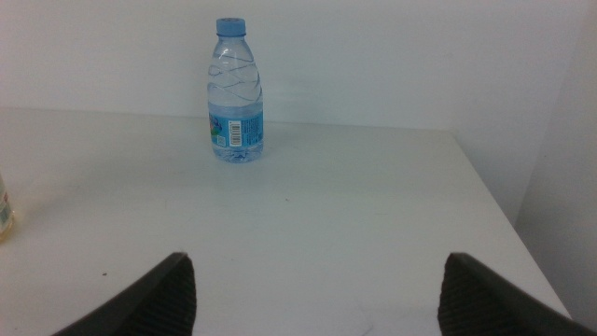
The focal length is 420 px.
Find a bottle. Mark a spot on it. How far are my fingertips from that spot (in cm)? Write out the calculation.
Where the fingertips would meet: at (321, 280), depth ≈ 11.9 cm
Bottle: at (235, 94), depth ≈ 48.5 cm
Forward = object depth − fingertip depth = 48.5 − 11.9 = 36.6 cm
Right of the fingertips ≈ -7.9 cm
Down from the fingertips ≈ -11.6 cm
Total distance = √(forward² + right² + down²) = √(36.6² + (-7.9)² + (-11.6)²) = 39.2 cm
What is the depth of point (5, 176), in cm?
47.4
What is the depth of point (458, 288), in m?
0.107
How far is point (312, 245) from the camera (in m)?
0.388
